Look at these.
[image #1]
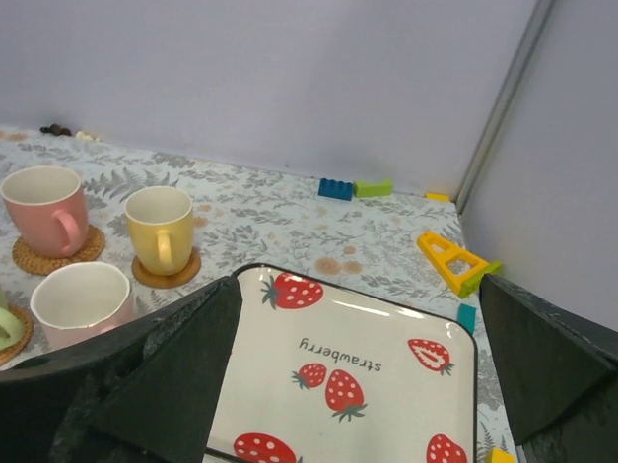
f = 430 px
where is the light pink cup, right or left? Left
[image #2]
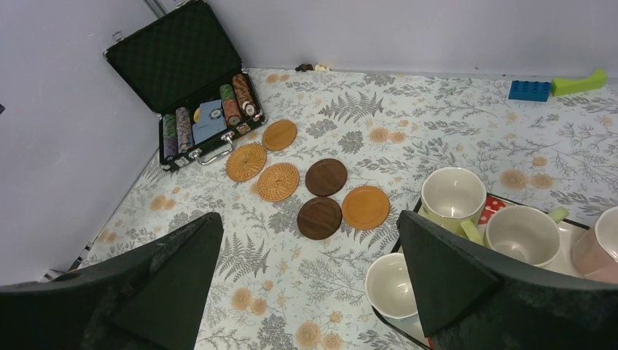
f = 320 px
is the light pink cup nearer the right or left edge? Right
